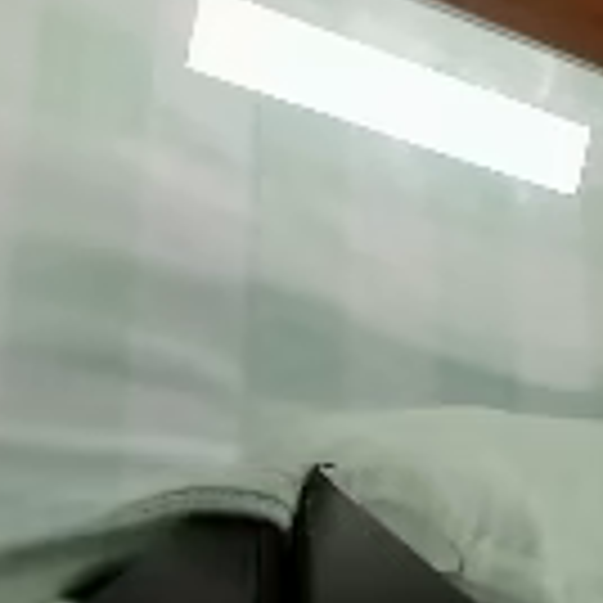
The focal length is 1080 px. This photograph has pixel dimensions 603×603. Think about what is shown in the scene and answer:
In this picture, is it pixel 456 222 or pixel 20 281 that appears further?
pixel 456 222

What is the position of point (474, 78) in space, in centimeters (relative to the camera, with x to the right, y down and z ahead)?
(6.9, -8.9, 43.7)

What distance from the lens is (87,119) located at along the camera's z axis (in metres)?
0.339

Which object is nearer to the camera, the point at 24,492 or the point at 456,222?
the point at 24,492

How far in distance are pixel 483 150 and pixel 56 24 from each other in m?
0.173

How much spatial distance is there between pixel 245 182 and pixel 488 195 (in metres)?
0.108

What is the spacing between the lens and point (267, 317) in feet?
1.157

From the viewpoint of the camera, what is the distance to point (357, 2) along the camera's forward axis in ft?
1.360

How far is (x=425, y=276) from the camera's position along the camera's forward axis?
39.3 centimetres

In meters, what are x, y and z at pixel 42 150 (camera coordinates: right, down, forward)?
(-0.078, -0.046, 0.328)

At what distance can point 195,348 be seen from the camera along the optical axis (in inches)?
13.19

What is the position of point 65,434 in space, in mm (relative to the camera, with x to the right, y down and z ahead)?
(-67, 38, 305)

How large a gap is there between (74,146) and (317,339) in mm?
100

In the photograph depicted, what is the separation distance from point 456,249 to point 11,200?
16.8 centimetres

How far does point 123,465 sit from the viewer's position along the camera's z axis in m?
0.311

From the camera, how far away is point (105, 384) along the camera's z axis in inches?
12.44

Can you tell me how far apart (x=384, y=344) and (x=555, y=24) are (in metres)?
0.185

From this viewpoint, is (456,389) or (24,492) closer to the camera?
(24,492)

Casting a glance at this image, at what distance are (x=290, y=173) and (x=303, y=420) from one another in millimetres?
87

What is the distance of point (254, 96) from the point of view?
14.81 inches

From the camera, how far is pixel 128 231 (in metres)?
0.335
